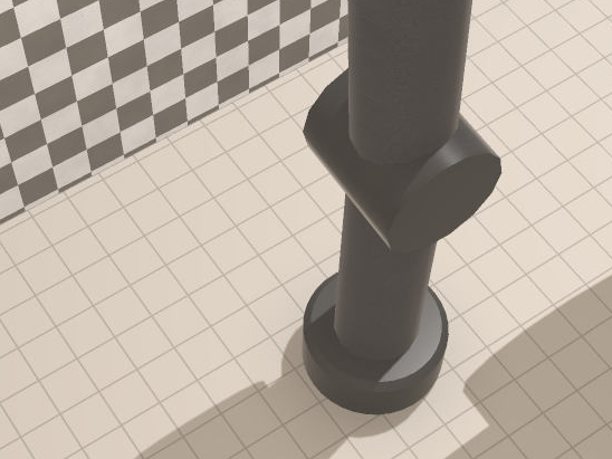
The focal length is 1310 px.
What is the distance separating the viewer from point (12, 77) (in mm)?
935

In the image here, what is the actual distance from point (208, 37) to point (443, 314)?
43.1 centimetres

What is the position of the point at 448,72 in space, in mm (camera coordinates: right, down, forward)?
(52, -57, 478)

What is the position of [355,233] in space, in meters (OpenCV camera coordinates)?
(0.022, 0.002, 0.581)

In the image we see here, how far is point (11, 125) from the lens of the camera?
0.973 m

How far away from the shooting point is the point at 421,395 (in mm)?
687

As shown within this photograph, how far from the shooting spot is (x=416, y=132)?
0.502 meters

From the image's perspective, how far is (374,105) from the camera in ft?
1.618

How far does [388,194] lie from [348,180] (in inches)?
0.94

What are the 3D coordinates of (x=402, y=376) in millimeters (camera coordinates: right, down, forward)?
(49, 74, 663)

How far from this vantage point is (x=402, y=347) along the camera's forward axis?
26.15 inches

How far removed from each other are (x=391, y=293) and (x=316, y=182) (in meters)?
0.172

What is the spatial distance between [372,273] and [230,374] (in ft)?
0.451

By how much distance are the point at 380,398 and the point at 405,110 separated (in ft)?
0.727

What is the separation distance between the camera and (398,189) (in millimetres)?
519

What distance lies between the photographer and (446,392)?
27.46 inches

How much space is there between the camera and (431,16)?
444mm

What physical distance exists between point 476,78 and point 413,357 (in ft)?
0.719
